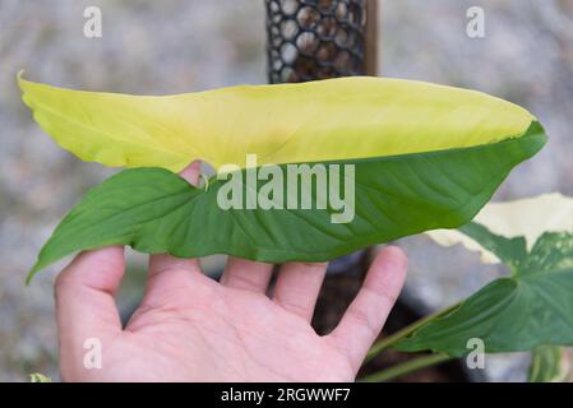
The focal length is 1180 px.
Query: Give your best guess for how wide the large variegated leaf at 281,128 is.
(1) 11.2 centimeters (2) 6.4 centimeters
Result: (2) 6.4 centimeters
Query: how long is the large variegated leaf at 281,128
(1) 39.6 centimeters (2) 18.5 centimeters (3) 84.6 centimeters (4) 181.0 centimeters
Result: (2) 18.5 centimeters
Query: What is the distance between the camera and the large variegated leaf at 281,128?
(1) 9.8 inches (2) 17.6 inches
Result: (2) 17.6 inches
